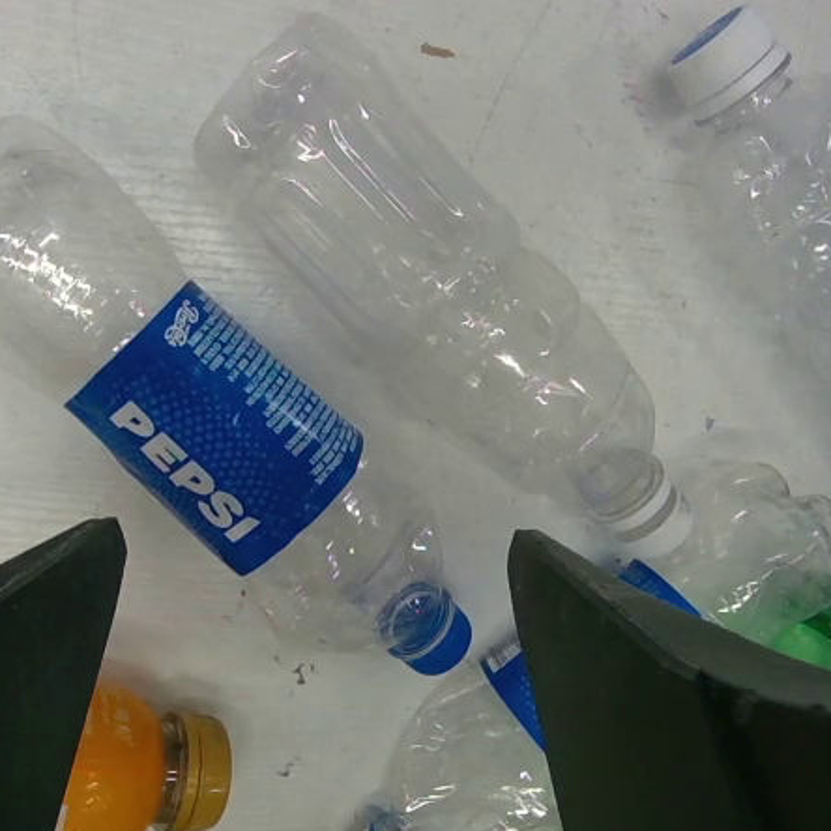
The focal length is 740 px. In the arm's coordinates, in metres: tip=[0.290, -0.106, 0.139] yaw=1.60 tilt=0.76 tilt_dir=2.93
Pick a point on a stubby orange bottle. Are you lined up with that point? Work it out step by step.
Stubby orange bottle: pixel (126, 783)
Where the gripper would land if lowered straight down: (269, 477)
Offset right in the image ≈ -0.046 m
Offset up in the image ≈ -0.100 m
Image right, in the arm's axes = (cos(yaw), sin(yaw)) = (cos(1.60), sin(1.60)) = (-0.029, 1.000)
Image up, in the arm's axes = (-sin(yaw), cos(yaw)) = (-1.000, -0.029)
Move = offset right * image right + offset up * image up = -0.046 * (-0.029, 1.000) + (-0.100) * (-1.000, -0.029) = (0.101, -0.043) m
New position = tip + move = (0.290, -0.106) + (0.101, -0.043) = (0.391, -0.149) m
Distance to move = sqrt(0.101^2 + (-0.043)^2) = 0.110 m
Lined up (within 0.02 m)? 0.110 >= 0.02, so no
